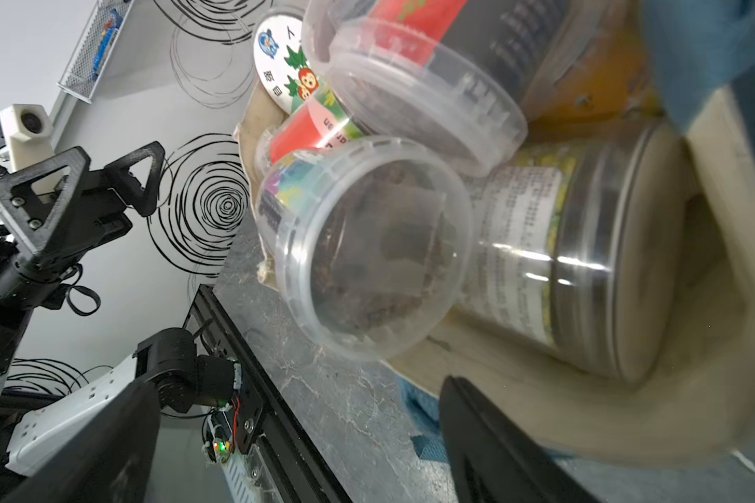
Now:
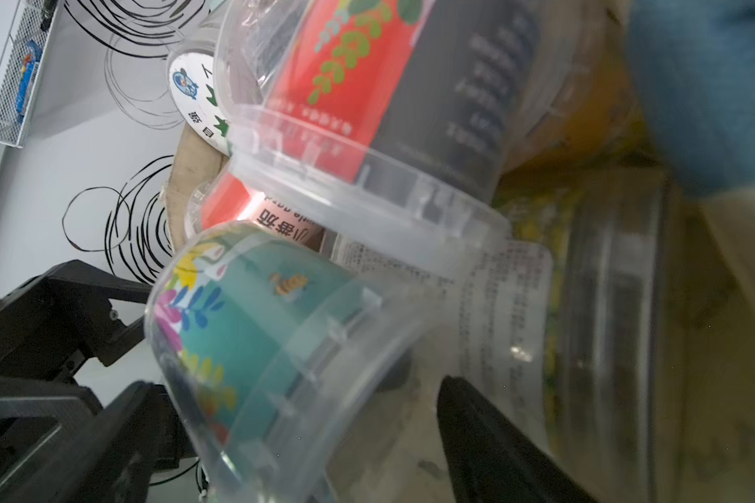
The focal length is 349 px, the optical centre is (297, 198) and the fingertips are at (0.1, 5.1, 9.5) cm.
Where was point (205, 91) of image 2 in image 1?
[284, 51]
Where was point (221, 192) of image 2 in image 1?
[290, 129]
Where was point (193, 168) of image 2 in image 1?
[261, 118]
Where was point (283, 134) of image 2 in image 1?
[377, 37]
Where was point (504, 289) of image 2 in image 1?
[521, 199]
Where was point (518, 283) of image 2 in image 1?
[533, 195]
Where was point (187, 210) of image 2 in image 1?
[257, 146]
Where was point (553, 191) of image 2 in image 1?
[572, 139]
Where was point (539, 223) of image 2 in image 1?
[556, 155]
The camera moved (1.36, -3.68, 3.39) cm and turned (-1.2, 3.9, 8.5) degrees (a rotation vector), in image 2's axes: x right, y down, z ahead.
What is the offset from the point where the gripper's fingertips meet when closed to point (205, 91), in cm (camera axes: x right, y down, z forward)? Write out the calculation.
In image 1: (284, 51)
Lens distortion: small, but non-square pixels can throw off triangulation
Depth ≈ 20.1 cm
Right of the camera ≈ -5.3 cm
Down from the camera ≈ -5.7 cm
From the fingertips = (right, down, depth) - fingertips = (-5.3, -5.7, 20.1) - (0.1, 5.1, 9.5) = (-5.4, -10.8, 10.6) cm
Would the fingertips close on that exact spot? no
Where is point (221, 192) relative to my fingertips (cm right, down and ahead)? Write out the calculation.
In image 1: (290, 129)
Lens distortion: small, but non-square pixels can throw off triangulation
Depth ≈ 16.3 cm
Right of the camera = (x - centre x) · depth / focal length = (221 - 297) · 16.3 / 349 = -3.5 cm
Down from the camera = (y - centre y) · depth / focal length = (192 - 198) · 16.3 / 349 = -0.3 cm
From the fingertips = (right, down, depth) - fingertips = (-3.5, -0.3, 16.3) - (0.1, 5.1, 9.5) = (-3.6, -5.4, 6.8) cm
Would the fingertips close on that exact spot? no
